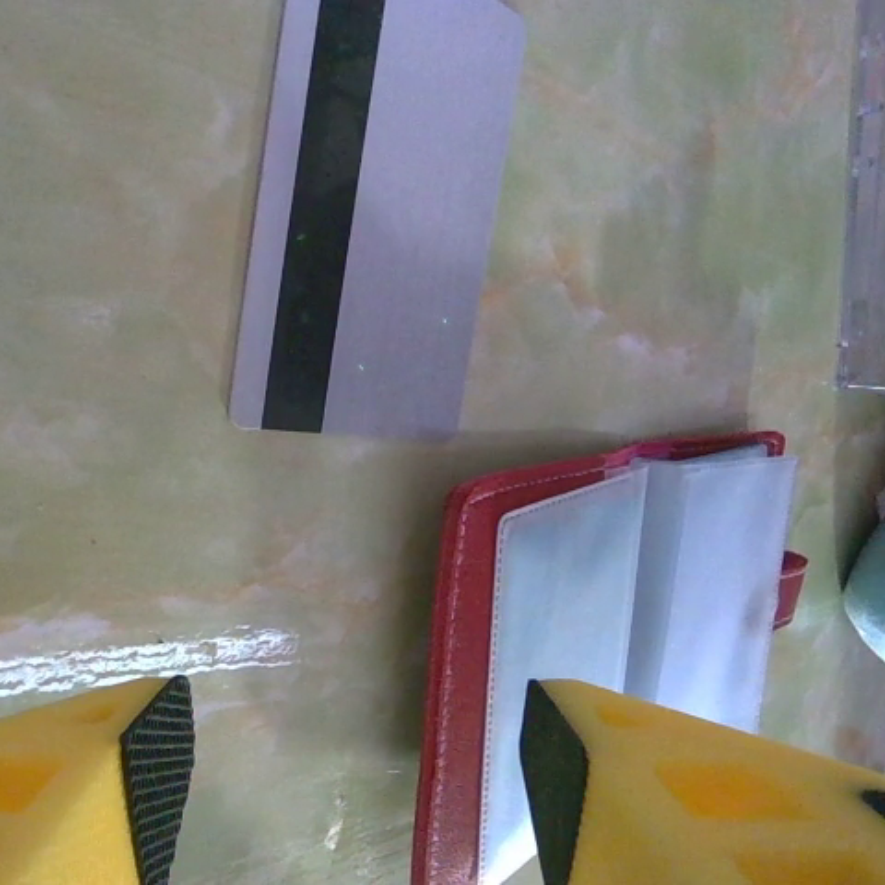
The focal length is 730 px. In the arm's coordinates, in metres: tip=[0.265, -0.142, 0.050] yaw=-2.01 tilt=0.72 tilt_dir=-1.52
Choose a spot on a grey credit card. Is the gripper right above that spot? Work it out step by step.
Grey credit card: at (393, 91)
Spot straight below the gripper: (217, 575)
Offset right in the image ≈ 0.036 m
Offset up in the image ≈ 0.084 m
Image right, in the arm's axes = (cos(yaw), sin(yaw)) = (cos(-2.01), sin(-2.01)) = (-0.425, -0.905)
Image up, in the arm's axes = (-sin(yaw), cos(yaw)) = (0.905, -0.425)
Move = offset right · image right + offset up · image up = 0.036 · (-0.425, -0.905) + 0.084 · (0.905, -0.425) = (0.061, -0.068) m
Target = tip + move = (0.265, -0.142) + (0.061, -0.068) = (0.326, -0.210) m
Length of the move = √(0.061² + (-0.068)²) = 0.091 m
Lined up (within 0.02 m)? 0.091 ≥ 0.02, so no
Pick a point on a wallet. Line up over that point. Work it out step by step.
Wallet: at (624, 570)
Spot straight below the gripper: (217, 575)
Offset right in the image ≈ 0.105 m
Offset up in the image ≈ -0.018 m
Image right, in the arm's axes = (cos(yaw), sin(yaw)) = (cos(-2.01), sin(-2.01)) = (-0.425, -0.905)
Image up, in the arm's axes = (-sin(yaw), cos(yaw)) = (0.905, -0.425)
Move = offset right · image right + offset up · image up = 0.105 · (-0.425, -0.905) + (-0.018) · (0.905, -0.425) = (-0.061, -0.087) m
Target = tip + move = (0.265, -0.142) + (-0.061, -0.087) = (0.204, -0.229) m
Length of the move = √((-0.061)² + (-0.087)²) = 0.106 m
Lined up to begin with (within 0.02 m)? 0.106 ≥ 0.02, so no
